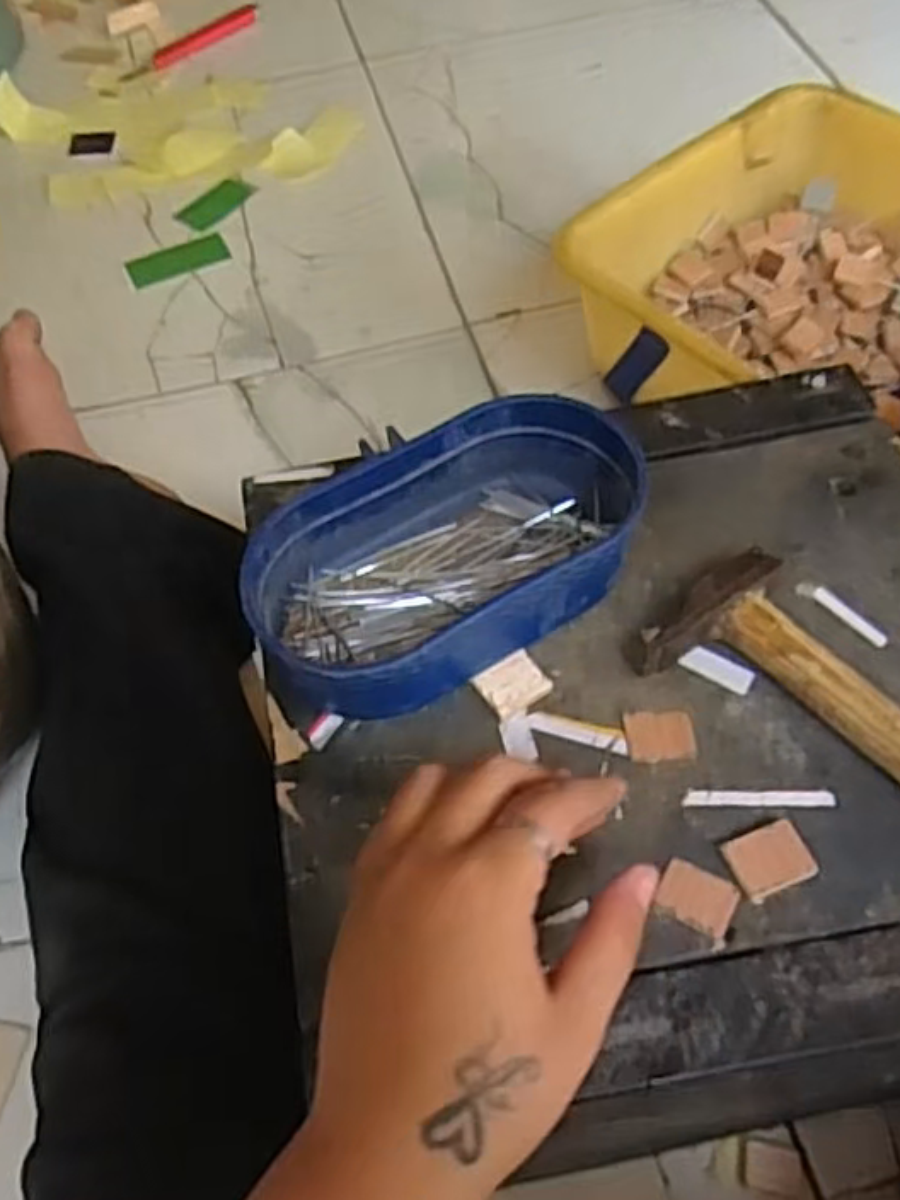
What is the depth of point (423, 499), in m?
0.37
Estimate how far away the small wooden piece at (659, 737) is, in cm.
37.0
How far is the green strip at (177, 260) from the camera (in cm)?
87.8
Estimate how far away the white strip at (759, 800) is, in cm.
35.4
